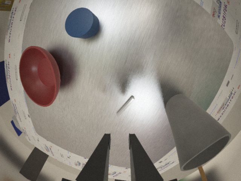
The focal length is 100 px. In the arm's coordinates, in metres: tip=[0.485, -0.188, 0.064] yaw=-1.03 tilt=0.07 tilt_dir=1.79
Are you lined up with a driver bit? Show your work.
Driver bit: pixel (125, 106)
Going straight down, the gripper lands at: (122, 110)
Offset right in the picture ≈ 0.005 m
Offset up in the picture ≈ 0.009 m
Picture right, in the arm's axes = (cos(yaw), sin(yaw)) = (cos(-1.03), sin(-1.03)) = (0.515, -0.857)
Picture up, in the arm's axes = (-sin(yaw), cos(yaw)) = (0.857, 0.515)
Move = offset right * picture right + offset up * picture up = 0.005 * (0.515, -0.857) + 0.009 * (0.857, 0.515) = (0.010, 0.000) m
Target = tip + move = (0.485, -0.188) + (0.010, 0.000) = (0.495, -0.188) m
Length of the move = sqrt(0.010^2 + 0.000^2) = 0.010 m
Lined up (within 0.02 m)? 0.010 < 0.02, so yes
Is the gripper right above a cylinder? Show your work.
Cylinder: pixel (81, 23)
Going straight down, the gripper lands at: (122, 110)
Offset right in the picture ≈ -0.047 m
Offset up in the picture ≈ 0.127 m
Picture right, in the arm's axes = (cos(yaw), sin(yaw)) = (cos(-1.03), sin(-1.03)) = (0.515, -0.857)
Picture up, in the arm's axes = (-sin(yaw), cos(yaw)) = (0.857, 0.515)
Move = offset right * picture right + offset up * picture up = -0.047 * (0.515, -0.857) + 0.127 * (0.857, 0.515) = (0.085, 0.106) m
Target = tip + move = (0.485, -0.188) + (0.085, 0.106) = (0.570, -0.082) m
Length of the move = sqrt(0.085^2 + 0.106^2) = 0.136 m
Lined up (within 0.02 m)? 0.136 >= 0.02, so no
